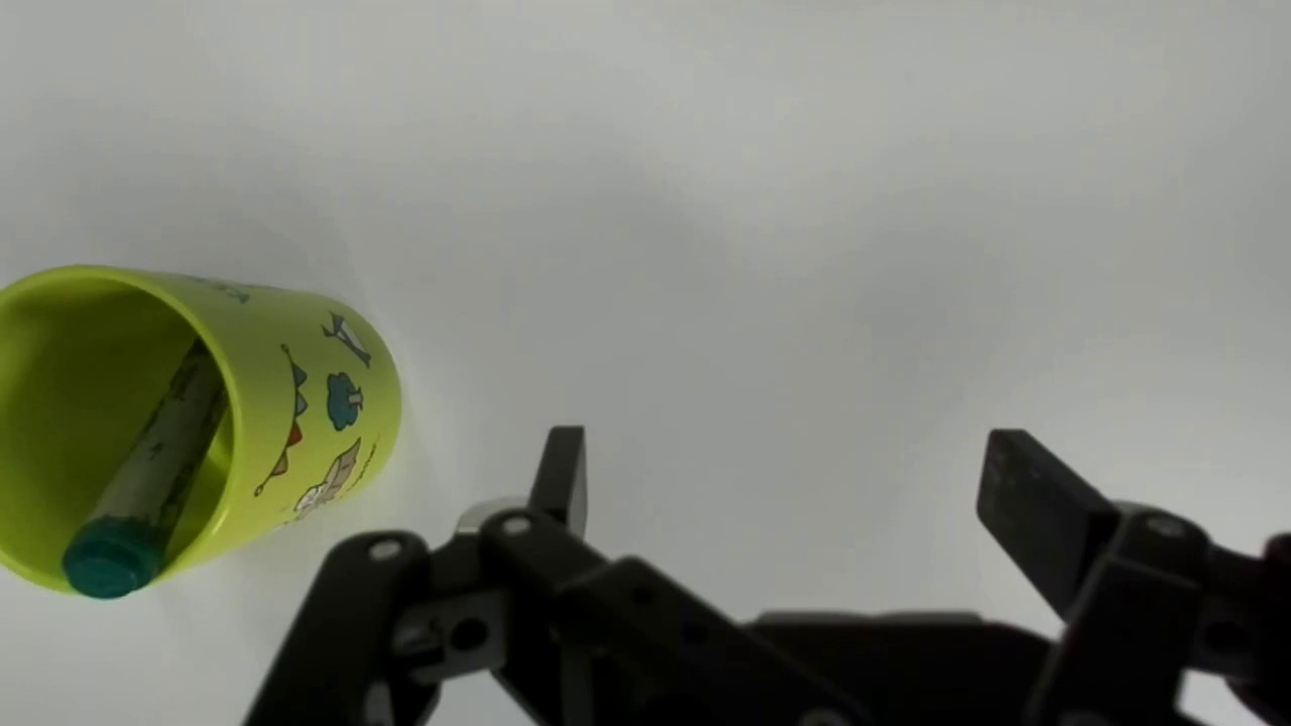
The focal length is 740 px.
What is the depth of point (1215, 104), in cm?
24.9
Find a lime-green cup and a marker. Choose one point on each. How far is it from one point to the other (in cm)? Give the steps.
Lime-green cup: pixel (313, 402), depth ≈ 22.0 cm
Marker: pixel (160, 464), depth ≈ 20.1 cm
Gap in the image plane ≈ 3.6 cm
Depth gap = 22.0 − 20.1 = 1.9 cm
Total distance = √(gap in the image plane² + depth gap²) = √(3.6² + 1.9²) = 4.1 cm
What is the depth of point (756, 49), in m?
0.262
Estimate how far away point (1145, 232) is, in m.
0.253
